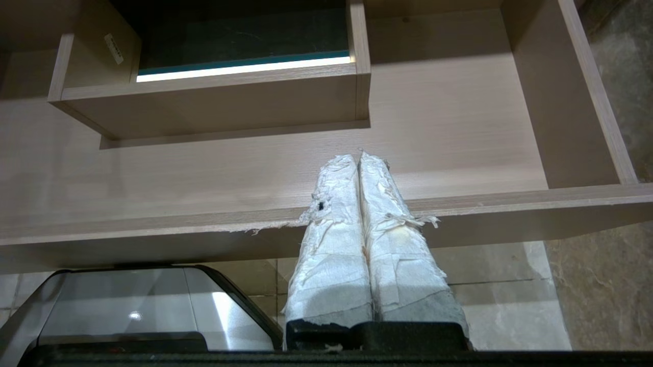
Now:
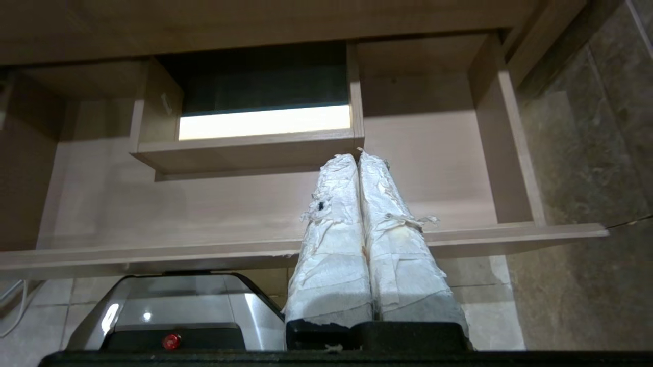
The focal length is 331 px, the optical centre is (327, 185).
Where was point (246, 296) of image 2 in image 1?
[214, 297]
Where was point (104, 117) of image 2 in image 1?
[40, 72]
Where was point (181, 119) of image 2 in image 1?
[138, 76]
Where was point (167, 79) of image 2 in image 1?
[115, 19]
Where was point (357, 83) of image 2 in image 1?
[359, 6]
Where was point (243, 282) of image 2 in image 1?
[211, 278]
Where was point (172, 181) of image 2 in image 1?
[122, 147]
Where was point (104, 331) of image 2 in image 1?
[24, 345]
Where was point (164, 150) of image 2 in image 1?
[97, 97]
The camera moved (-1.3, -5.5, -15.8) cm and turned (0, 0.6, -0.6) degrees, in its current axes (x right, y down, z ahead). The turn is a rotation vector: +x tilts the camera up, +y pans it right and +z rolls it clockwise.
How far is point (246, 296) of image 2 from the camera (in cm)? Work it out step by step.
In image 1: (214, 297)
Lens distortion: small
Corrected for the turn = (214, 297) rotated by (0, -0.6, 0.6) degrees = (209, 296)
Shift in x = 209 − 246 = -37 px
Pixels from centre = 209 − 327 = -118 px
Depth = (focal length × move right − pixels from centre × move ahead) ÷ shift = (331 × (-1.3) − (-118) × (-15.8)) ÷ (-37) = (-430.3 − 1864.4) ÷ (-37) = -2294.7 ÷ (-37) = 62.0 cm
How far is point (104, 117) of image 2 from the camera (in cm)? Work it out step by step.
In image 1: (40, 72)
Lens distortion: small
Corrected for the turn = (40, 72) rotated by (0, -0.6, 0.6) degrees = (35, 68)
Shift in x = 35 − 104 = -69 px
Pixels from centre = 35 − 327 = -292 px
Depth = (focal length × move right − pixels from centre × move ahead) ÷ shift = (331 × (-1.3) − (-292) × (-15.8)) ÷ (-69) = (-430.3 − 4613.6) ÷ (-69) = -5043.9 ÷ (-69) = 73.1 cm
